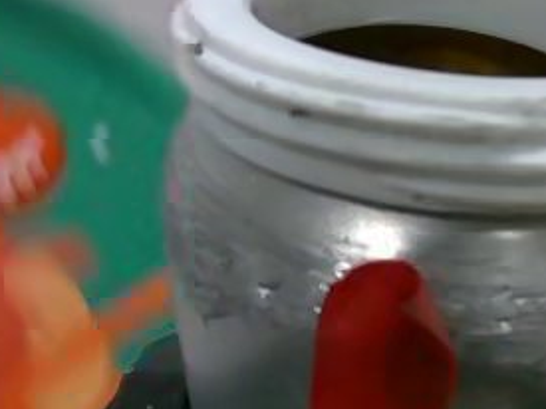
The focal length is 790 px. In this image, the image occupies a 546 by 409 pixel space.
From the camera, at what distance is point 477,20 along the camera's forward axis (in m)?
0.071

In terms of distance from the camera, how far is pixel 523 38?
70mm

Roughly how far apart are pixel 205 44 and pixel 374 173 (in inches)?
0.63

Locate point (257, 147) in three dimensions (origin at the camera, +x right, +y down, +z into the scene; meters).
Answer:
(-0.001, -0.004, 0.057)

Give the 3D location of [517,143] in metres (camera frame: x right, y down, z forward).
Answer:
(0.016, -0.004, 0.051)

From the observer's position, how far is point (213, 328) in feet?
0.200

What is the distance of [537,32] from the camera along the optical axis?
0.228 feet

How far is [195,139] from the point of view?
62 mm

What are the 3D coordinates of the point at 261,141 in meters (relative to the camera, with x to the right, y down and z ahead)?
(-0.001, -0.004, 0.057)

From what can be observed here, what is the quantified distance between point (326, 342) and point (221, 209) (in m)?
0.013

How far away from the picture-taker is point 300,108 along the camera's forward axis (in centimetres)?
5.3

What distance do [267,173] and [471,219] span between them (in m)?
0.015

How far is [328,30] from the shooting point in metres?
0.070

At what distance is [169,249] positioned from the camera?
0.065m

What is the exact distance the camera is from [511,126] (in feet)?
0.165

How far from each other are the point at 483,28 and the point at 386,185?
0.026 meters
